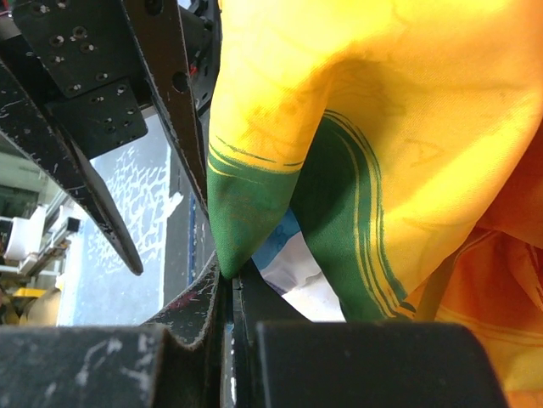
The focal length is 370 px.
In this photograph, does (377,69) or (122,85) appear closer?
(377,69)

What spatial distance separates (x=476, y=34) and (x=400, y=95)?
20mm

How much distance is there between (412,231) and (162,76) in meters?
0.119

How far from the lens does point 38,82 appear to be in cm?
15.7

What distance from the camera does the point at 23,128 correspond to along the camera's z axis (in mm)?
142

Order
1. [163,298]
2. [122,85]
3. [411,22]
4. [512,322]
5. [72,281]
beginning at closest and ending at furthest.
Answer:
[411,22]
[512,322]
[122,85]
[163,298]
[72,281]

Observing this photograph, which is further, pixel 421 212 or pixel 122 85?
pixel 122 85

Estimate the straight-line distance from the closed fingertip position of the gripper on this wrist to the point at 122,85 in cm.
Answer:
10.4

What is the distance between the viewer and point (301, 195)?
12.1cm

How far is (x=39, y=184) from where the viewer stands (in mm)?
5105

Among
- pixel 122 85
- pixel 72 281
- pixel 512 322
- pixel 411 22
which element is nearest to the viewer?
pixel 411 22

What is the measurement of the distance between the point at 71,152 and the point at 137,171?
38.8cm

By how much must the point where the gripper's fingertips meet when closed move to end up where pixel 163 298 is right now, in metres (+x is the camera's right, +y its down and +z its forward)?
(-0.101, 0.080, 0.237)

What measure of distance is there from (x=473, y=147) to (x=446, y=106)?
0.013m

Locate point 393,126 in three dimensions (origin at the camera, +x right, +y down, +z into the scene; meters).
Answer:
(0.032, -0.021, 0.100)

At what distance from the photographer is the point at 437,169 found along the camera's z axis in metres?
0.100

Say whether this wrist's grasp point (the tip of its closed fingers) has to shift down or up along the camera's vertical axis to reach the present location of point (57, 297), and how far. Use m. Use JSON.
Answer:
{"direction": "down", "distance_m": 0.202}

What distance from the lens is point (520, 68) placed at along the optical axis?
89 millimetres

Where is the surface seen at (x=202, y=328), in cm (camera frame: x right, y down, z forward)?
(-1.4, 2.5, 7.1)

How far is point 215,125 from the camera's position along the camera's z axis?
96 millimetres

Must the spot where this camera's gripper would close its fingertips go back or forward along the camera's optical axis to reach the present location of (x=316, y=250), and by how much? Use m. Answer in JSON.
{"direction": "back", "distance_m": 0.029}

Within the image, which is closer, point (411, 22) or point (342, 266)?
point (411, 22)

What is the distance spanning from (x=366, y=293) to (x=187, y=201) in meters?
0.306

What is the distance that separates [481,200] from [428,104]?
1.12 inches

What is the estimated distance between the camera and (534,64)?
8.9 cm

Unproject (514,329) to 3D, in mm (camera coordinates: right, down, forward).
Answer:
(96, 50, 151)

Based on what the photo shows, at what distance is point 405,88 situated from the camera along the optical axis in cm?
9.4
